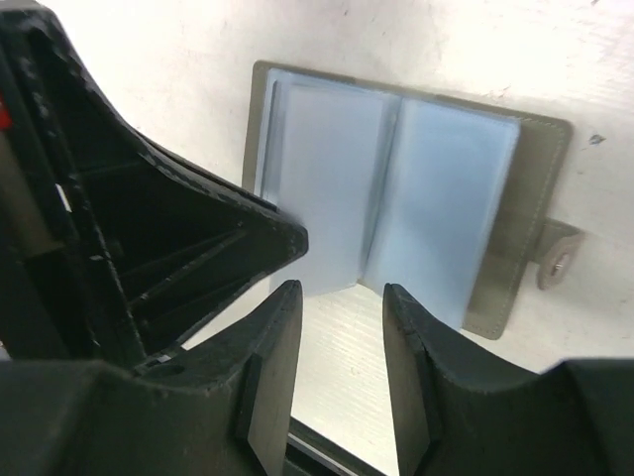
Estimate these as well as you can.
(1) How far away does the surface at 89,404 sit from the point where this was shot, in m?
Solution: 0.034 m
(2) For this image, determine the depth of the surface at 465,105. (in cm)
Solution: 18.9 cm
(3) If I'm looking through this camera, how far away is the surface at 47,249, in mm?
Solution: 106 mm
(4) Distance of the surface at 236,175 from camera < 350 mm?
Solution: Yes
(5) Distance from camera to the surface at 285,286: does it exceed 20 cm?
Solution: No
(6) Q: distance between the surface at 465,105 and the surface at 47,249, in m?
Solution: 0.166 m
